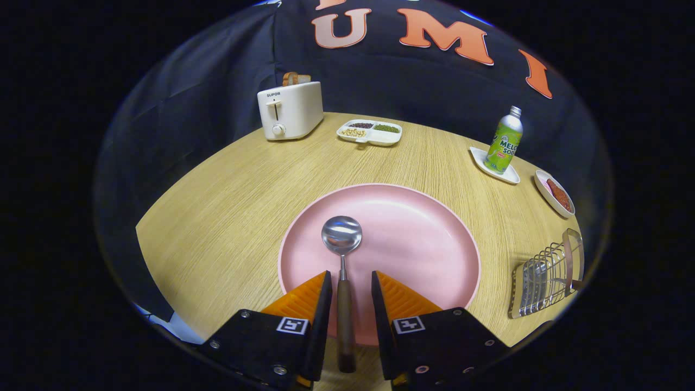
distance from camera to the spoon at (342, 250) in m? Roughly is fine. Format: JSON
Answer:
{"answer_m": 0.17}
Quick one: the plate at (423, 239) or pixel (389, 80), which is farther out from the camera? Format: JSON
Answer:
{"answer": "pixel (389, 80)"}
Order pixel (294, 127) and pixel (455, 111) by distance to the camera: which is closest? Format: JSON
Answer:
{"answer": "pixel (294, 127)"}
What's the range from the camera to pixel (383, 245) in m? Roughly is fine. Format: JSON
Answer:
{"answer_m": 0.18}
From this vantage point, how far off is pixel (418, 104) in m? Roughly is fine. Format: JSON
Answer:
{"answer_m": 0.52}
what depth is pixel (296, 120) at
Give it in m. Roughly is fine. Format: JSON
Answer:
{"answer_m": 0.35}
